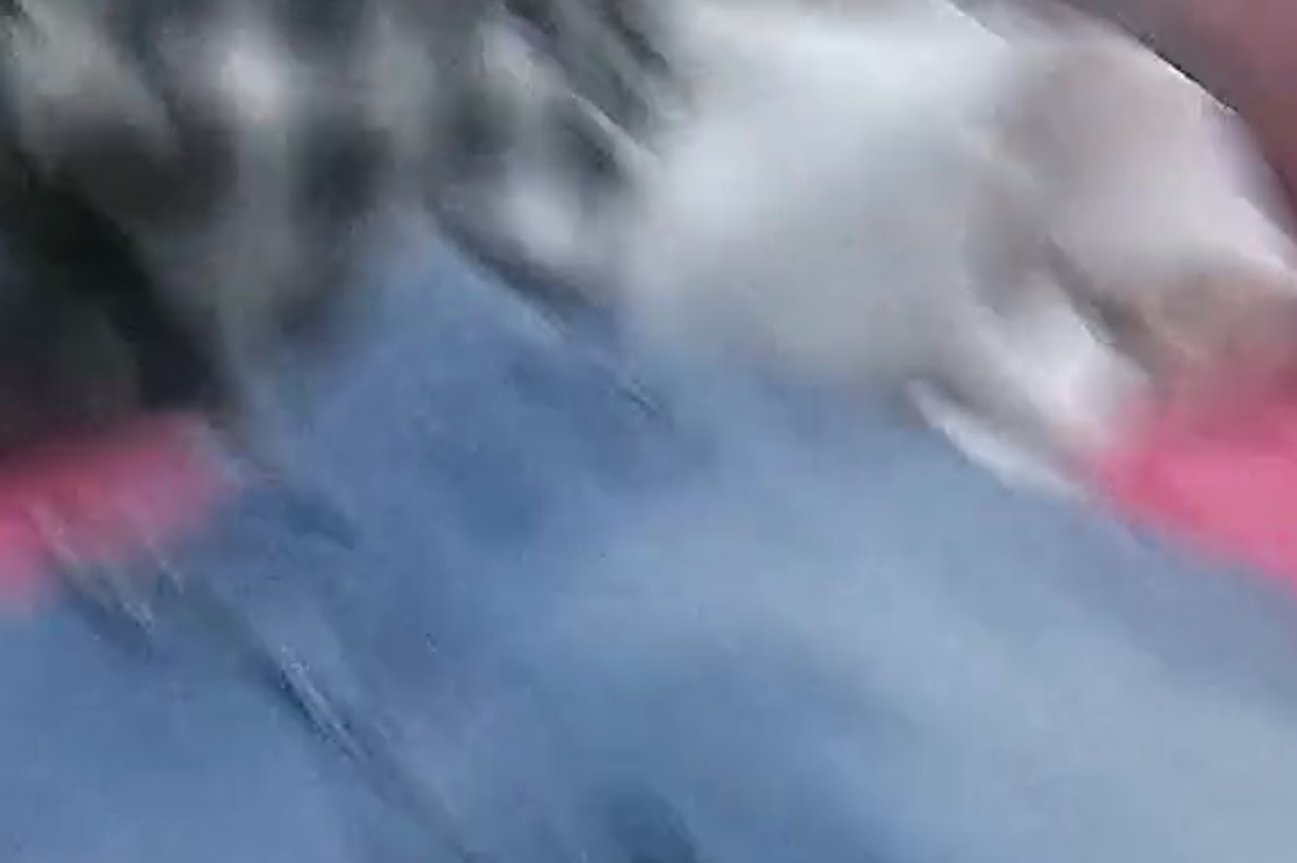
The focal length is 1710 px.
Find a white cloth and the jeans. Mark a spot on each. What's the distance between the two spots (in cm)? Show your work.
White cloth: pixel (991, 216), depth ≈ 45.4 cm
Jeans: pixel (675, 686), depth ≈ 35.9 cm
Gap across the image ≈ 15.3 cm
Depth gap = 45.4 − 35.9 = 9.5 cm
Distance = √(gap across the image² + depth gap²) = √(15.3² + 9.5²) = 18.0 cm
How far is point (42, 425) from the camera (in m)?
0.47
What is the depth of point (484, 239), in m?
0.52
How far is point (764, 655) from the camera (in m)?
0.37
